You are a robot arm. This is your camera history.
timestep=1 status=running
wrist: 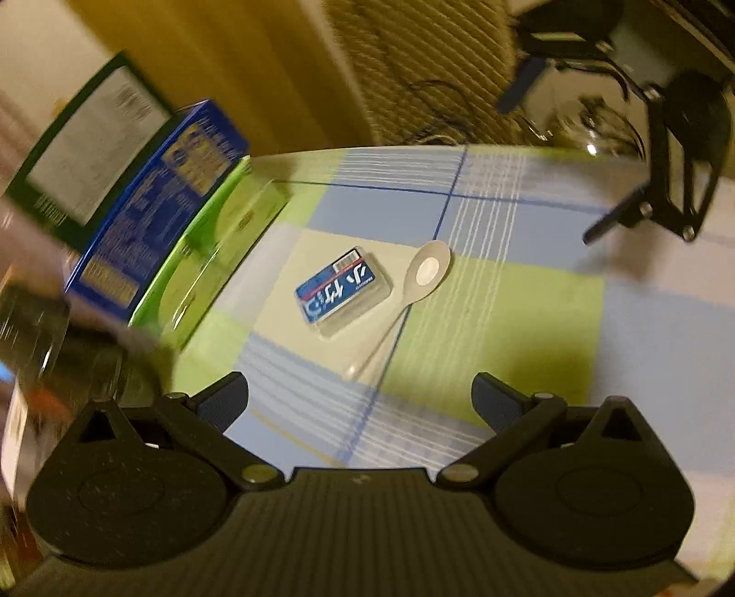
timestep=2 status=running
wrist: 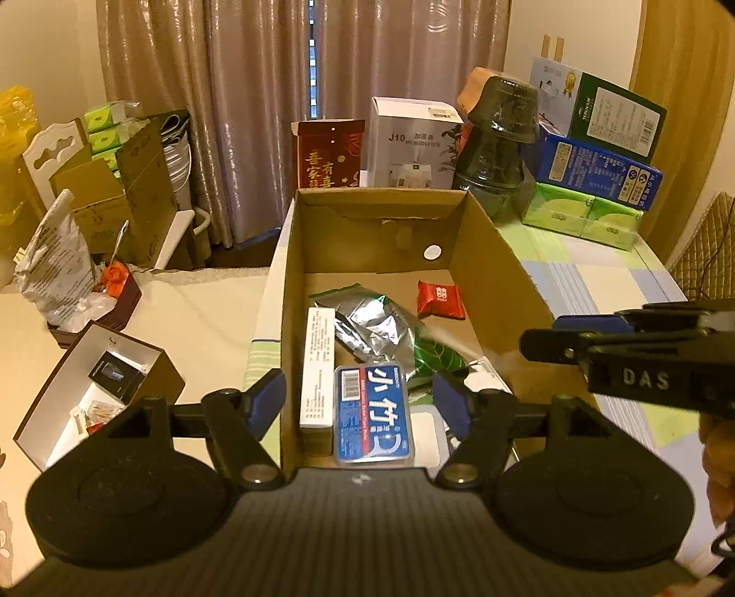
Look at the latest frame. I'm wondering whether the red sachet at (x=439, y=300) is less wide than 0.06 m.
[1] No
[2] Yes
2
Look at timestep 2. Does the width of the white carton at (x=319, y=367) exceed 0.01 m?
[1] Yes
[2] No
1
